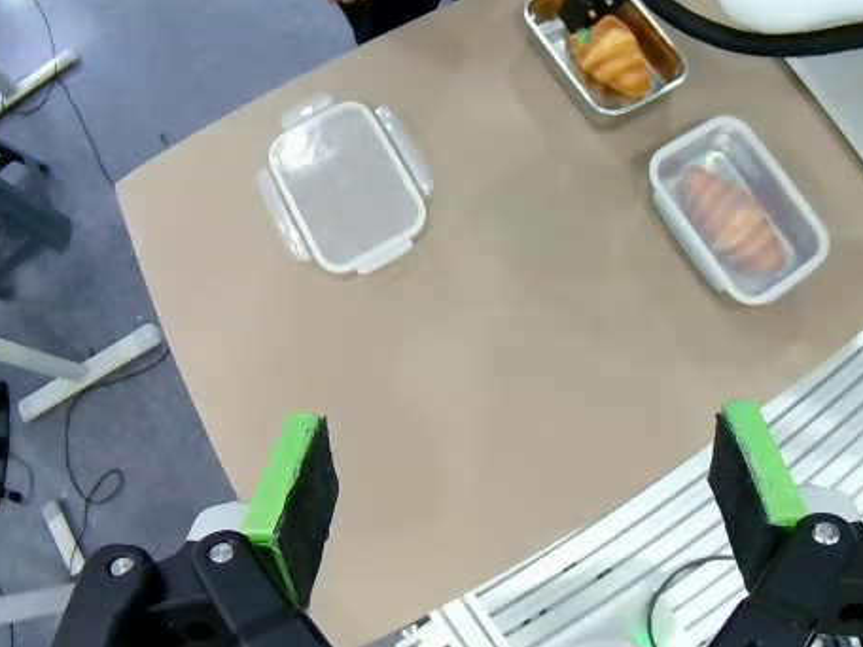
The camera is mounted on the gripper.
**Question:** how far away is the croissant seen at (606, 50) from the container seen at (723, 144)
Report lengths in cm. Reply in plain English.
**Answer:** I get 16.8 cm.

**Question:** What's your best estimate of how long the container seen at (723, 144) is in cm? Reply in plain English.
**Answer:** I'd guess 19.8 cm.

